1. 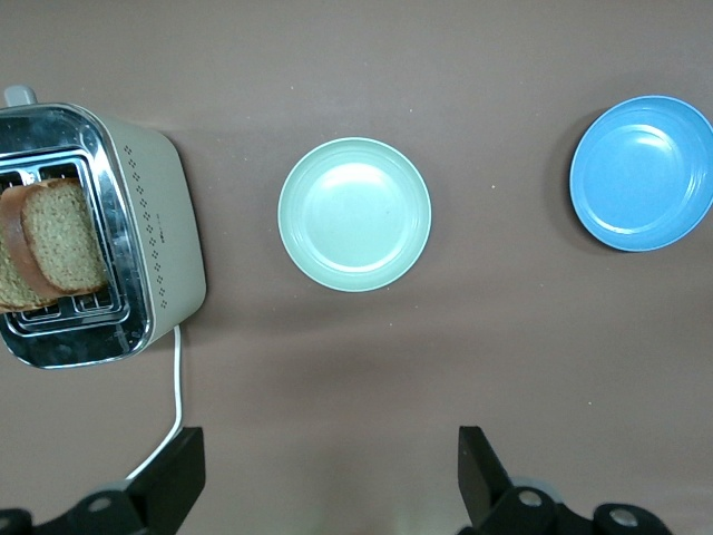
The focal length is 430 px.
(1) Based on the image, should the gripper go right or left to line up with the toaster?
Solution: Left
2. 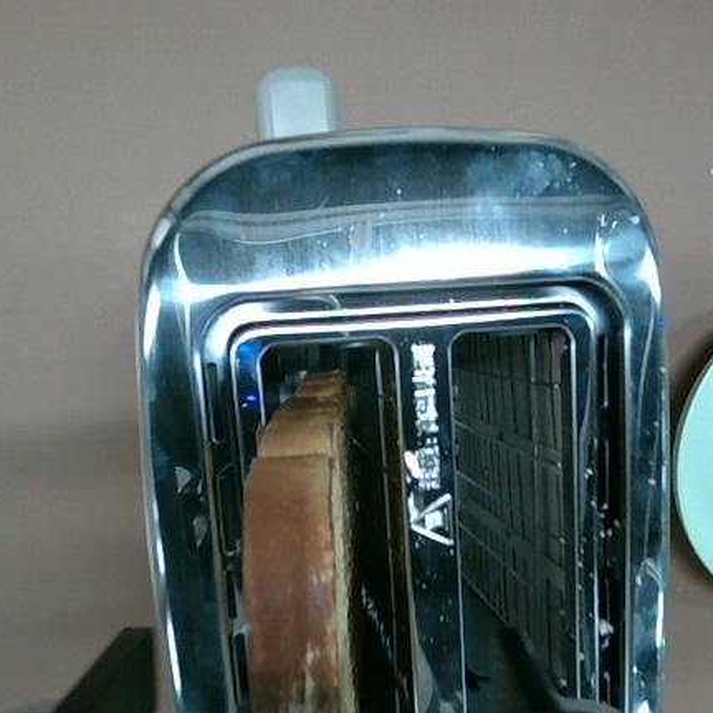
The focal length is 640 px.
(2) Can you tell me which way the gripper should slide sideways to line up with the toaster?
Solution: Right
